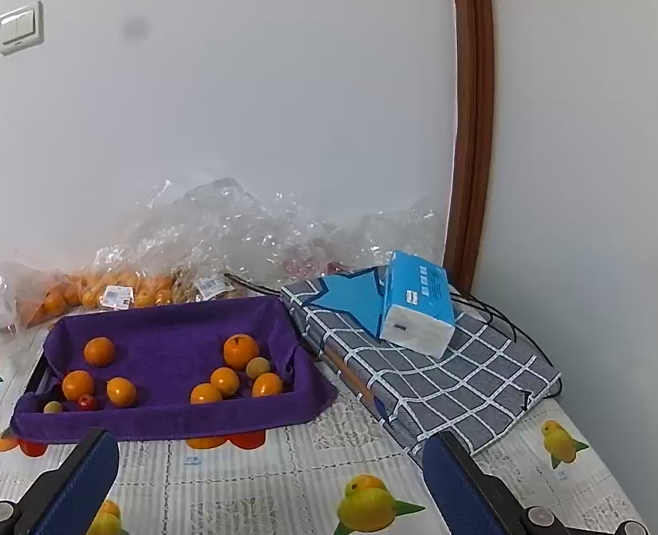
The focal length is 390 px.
Let me know the depth of point (112,244). [cm] Just the number. -> 60.3
What's the depth to point (248,419), in cm? Just the number. -> 35.6
How far does point (60,165) lie from the point of view of this shot, in cm? Just the number. -> 53.5
Given 49 cm, is point (459,132) nearer the camera than that? -> no
